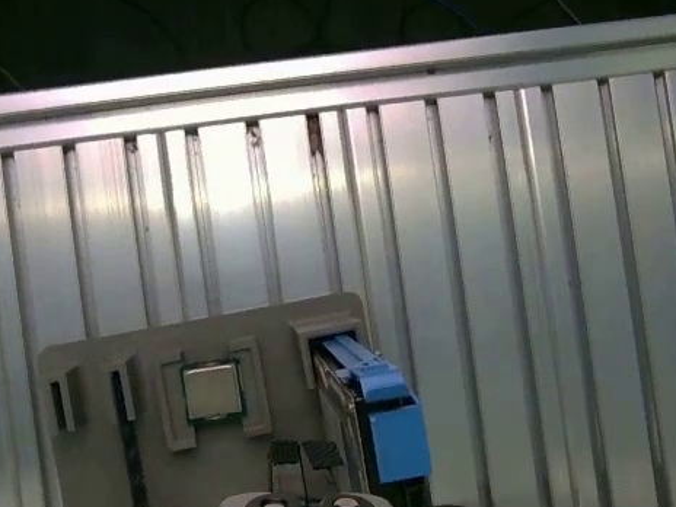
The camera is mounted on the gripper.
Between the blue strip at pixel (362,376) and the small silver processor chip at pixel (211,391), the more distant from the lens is the small silver processor chip.
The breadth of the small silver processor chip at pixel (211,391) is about 1.3 inches.
